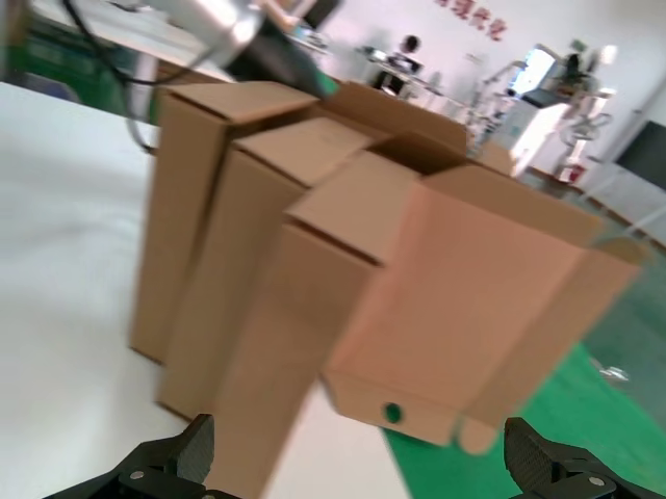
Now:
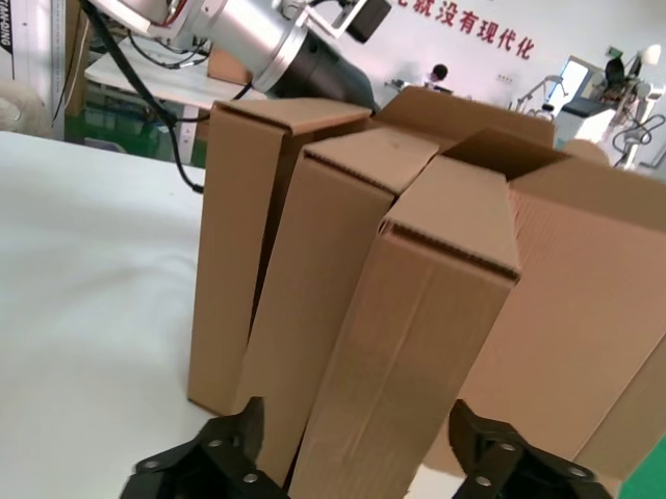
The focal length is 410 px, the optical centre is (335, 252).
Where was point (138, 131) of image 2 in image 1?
[90, 71]
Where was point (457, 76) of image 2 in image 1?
[429, 49]
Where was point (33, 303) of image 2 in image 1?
out of view
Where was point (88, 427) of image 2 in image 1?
[35, 366]
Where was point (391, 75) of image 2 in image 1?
[363, 41]
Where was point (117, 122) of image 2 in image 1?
[65, 58]
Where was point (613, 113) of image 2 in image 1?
[565, 107]
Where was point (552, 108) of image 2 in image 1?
[514, 93]
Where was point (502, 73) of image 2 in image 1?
[471, 52]
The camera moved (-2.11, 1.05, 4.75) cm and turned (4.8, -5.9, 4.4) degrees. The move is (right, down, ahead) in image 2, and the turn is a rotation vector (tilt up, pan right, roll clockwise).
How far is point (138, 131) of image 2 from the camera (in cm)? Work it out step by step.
Match in image 1: (90, 71)
Lens distortion: small
Without the rotation = (90, 71) rotated by (-4.8, 5.9, -4.4) degrees = (140, 135)
Parallax in y = 135 - 131 = 4 px, too small to triangulate
Estimated depth ~ 283.8 cm
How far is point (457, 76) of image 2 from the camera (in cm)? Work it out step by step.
Match in image 1: (429, 49)
Lens distortion: small
Without the rotation = (429, 49) rotated by (-4.8, 5.9, -4.4) degrees = (456, 77)
Parallax in x = 456 - 457 = -1 px, too small to triangulate
Estimated depth ~ 570.2 cm
